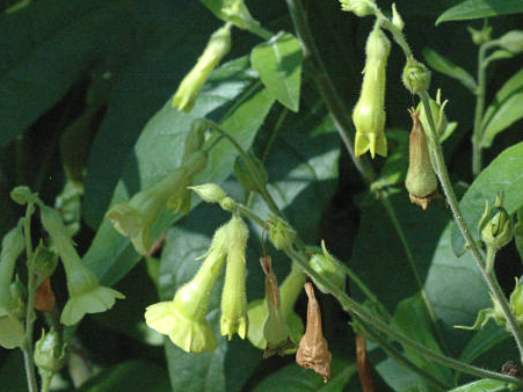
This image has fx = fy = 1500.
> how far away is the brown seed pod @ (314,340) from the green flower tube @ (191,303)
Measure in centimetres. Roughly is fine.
3 cm
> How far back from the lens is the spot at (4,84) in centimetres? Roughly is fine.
47 cm
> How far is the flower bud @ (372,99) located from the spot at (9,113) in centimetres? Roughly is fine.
16 cm
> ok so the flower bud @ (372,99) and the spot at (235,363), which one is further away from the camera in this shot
the spot at (235,363)
